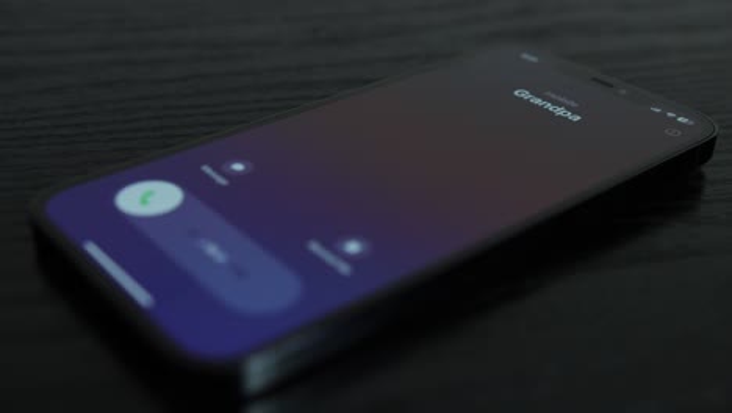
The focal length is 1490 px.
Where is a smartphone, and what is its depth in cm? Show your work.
Pixel: (352, 202)
Edges: (94, 282), (699, 113)
Apparent span = sqrt((699 - 94)^2 + (282 - 113)^2) = 628 px
Real span ≈ 13.2 cm
Distance from the camera = focal length * real span / apparent span = 1490 * 13.2 / 628 = 31.3 cm
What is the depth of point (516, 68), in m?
0.371
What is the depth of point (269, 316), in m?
0.280
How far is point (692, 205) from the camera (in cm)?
33.4
